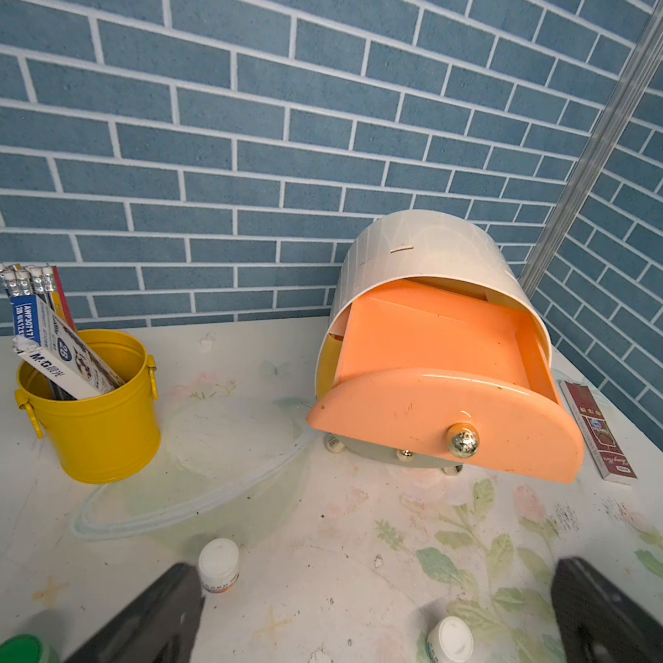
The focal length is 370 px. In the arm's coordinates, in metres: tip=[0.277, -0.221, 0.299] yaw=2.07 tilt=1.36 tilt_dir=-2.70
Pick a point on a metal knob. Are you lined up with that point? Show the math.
Metal knob: pixel (461, 433)
Going straight down, the gripper lands: below the picture
Gap right in the picture: about 0.082 m
Gap up in the picture: about 0.125 m
Picture right, in the arm's axes = (cos(yaw), sin(yaw)) = (cos(2.07), sin(2.07)) = (-0.479, 0.878)
Picture up, in the arm's axes = (-sin(yaw), cos(yaw)) = (-0.878, -0.479)
Move = gap right * picture right + gap up * picture up = 0.082 * (-0.479, 0.878) + 0.125 * (-0.878, -0.479) = (-0.149, 0.012) m
New position = tip + move = (0.277, -0.221) + (-0.149, 0.012) = (0.128, -0.209) m
Length of the move = sqrt((-0.149)^2 + 0.012^2) = 0.149 m
Lined up (within 0.02 m)? 0.149 >= 0.02, so no
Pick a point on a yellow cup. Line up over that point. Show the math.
Yellow cup: pixel (104, 431)
Going straight down, the gripper lands: below the picture
Gap right in the picture: about -0.201 m
Gap up in the picture: about 0.183 m
Picture right, in the arm's axes = (cos(yaw), sin(yaw)) = (cos(2.07), sin(2.07)) = (-0.479, 0.878)
Picture up, in the arm's axes = (-sin(yaw), cos(yaw)) = (-0.878, -0.479)
Move = gap right * picture right + gap up * picture up = -0.201 * (-0.479, 0.878) + 0.183 * (-0.878, -0.479) = (-0.064, -0.264) m
New position = tip + move = (0.277, -0.221) + (-0.064, -0.264) = (0.213, -0.485) m
Length of the move = sqrt((-0.064)^2 + (-0.264)^2) = 0.272 m
Lined up already (within 0.02 m)? 0.272 >= 0.02, so no
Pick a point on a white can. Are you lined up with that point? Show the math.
White can: pixel (218, 560)
Going straight down, the gripper lands: below the picture
Gap right in the picture: about -0.075 m
Gap up in the picture: about 0.106 m
Picture right, in the arm's axes = (cos(yaw), sin(yaw)) = (cos(2.07), sin(2.07)) = (-0.479, 0.878)
Picture up, in the arm's axes = (-sin(yaw), cos(yaw)) = (-0.878, -0.479)
Move = gap right * picture right + gap up * picture up = -0.075 * (-0.479, 0.878) + 0.106 * (-0.878, -0.479) = (-0.057, -0.117) m
New position = tip + move = (0.277, -0.221) + (-0.057, -0.117) = (0.220, -0.338) m
Length of the move = sqrt((-0.057)^2 + (-0.117)^2) = 0.130 m
Lined up (within 0.02 m)? 0.130 >= 0.02, so no
